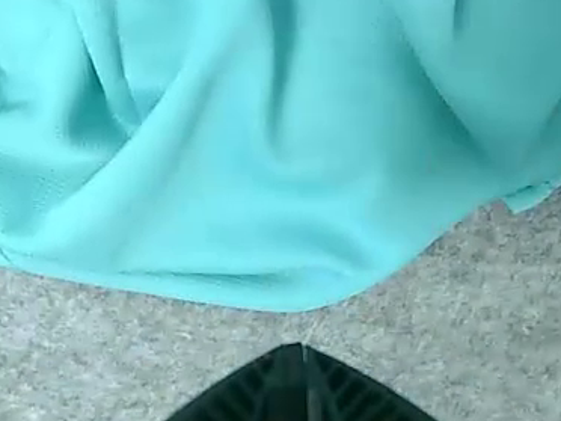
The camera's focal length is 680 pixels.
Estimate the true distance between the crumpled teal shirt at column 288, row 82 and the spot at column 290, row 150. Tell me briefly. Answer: Close to 1.7 centimetres.
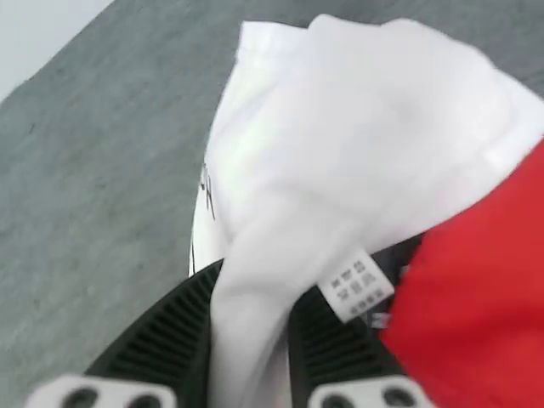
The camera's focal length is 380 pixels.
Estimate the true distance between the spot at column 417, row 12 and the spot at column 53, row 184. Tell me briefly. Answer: Close to 30.5 centimetres.
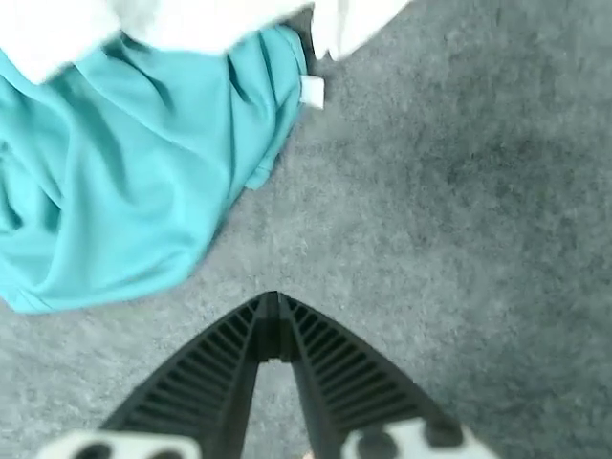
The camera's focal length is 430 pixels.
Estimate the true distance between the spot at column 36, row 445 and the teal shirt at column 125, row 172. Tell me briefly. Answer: Close to 18.2 centimetres.
